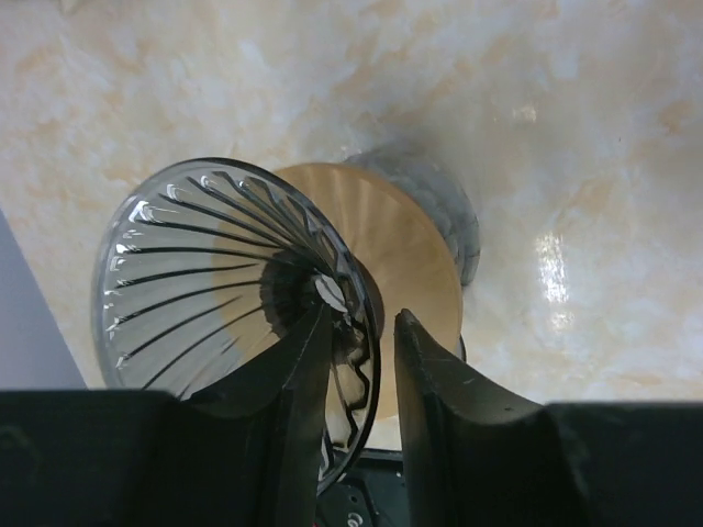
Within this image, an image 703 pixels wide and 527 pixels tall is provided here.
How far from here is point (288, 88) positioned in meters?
0.274

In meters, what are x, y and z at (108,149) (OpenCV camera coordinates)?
(-0.210, -0.097, 0.359)

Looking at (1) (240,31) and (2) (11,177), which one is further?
(2) (11,177)

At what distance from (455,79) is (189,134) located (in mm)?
198

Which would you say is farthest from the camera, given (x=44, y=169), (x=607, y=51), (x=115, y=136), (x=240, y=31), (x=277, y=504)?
(x=44, y=169)

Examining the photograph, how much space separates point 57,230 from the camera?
42.8cm

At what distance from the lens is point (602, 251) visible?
0.233 meters

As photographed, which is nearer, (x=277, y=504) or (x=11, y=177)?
(x=277, y=504)

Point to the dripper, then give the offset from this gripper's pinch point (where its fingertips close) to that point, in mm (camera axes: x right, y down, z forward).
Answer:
(198,264), offset (-67, -19, 29)

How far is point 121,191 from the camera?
1.217 feet

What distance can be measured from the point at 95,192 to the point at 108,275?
0.260 meters

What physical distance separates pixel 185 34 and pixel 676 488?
344mm

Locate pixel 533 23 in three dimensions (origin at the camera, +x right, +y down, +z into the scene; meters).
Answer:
(0.087, -0.119, 0.210)

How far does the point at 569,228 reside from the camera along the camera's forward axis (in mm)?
235

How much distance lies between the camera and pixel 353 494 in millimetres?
371

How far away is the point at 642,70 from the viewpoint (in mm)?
199

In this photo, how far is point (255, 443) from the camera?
0.052 meters

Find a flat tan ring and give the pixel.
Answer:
(412,254)

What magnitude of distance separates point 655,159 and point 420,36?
0.136 m
